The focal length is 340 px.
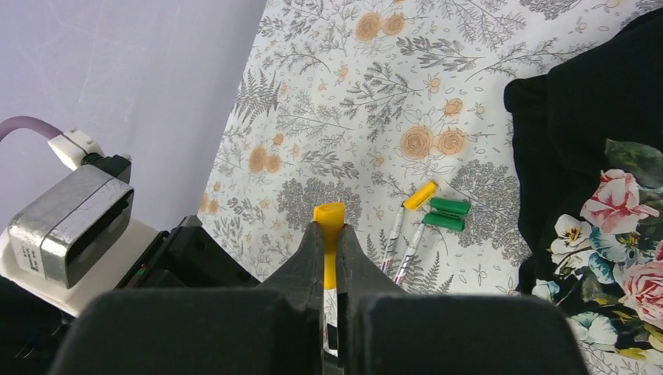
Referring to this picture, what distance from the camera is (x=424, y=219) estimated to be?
0.368m

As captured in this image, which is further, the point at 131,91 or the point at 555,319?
the point at 131,91

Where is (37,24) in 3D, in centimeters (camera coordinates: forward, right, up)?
(43.7, -38.5, 21.7)

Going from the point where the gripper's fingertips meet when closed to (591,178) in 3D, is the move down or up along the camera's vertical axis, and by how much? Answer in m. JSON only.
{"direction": "up", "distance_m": 0.027}

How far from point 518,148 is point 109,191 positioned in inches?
12.66

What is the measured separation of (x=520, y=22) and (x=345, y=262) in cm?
35.9

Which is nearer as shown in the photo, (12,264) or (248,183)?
(12,264)

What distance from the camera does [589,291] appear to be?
246 mm

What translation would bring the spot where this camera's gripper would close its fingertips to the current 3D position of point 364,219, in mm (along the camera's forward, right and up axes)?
(277, 39, -18)

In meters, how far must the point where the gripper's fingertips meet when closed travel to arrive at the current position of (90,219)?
0.100

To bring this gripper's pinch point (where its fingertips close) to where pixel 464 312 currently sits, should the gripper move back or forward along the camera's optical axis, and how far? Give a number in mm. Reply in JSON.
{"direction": "back", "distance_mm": 116}

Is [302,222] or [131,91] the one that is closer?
[302,222]

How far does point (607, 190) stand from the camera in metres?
0.263

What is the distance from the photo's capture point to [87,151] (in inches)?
6.62

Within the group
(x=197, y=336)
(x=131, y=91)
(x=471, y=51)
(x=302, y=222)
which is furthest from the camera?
(x=131, y=91)

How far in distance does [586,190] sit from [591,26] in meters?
0.163

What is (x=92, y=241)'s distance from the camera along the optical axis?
0.148 meters

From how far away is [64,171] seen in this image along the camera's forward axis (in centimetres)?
51.6

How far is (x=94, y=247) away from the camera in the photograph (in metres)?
0.154

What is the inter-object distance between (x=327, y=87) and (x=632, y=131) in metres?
0.350

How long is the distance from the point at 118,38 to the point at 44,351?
46.8 cm

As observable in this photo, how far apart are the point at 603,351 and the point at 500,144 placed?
197mm

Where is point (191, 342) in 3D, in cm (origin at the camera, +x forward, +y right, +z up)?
(3.2, -1.3, -1.4)

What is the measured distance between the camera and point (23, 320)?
18.3 cm

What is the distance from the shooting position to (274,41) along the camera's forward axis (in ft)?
1.878

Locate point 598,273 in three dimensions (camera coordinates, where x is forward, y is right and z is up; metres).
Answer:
(0.242, 0.190, -0.059)

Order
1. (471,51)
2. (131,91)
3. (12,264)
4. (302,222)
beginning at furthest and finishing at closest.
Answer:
(131,91) > (302,222) > (471,51) > (12,264)
